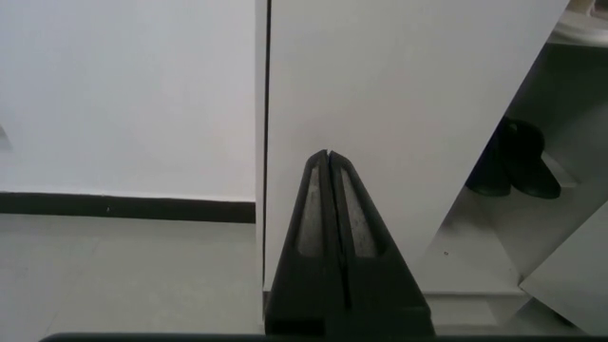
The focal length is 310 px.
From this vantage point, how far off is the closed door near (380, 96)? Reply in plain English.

The closed door near (380, 96) sits about 263 millimetres away.

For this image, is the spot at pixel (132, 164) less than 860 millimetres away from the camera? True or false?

true

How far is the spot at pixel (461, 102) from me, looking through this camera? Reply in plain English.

Its depth is about 273 millimetres.

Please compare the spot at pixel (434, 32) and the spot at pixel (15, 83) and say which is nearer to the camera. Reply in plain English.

Going with the spot at pixel (434, 32).

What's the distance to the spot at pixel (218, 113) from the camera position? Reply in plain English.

Estimated at 547 millimetres.

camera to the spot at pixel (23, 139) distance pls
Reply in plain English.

I'd estimate 573 millimetres.

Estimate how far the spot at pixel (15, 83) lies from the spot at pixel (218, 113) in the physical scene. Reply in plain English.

My estimate is 327 millimetres.

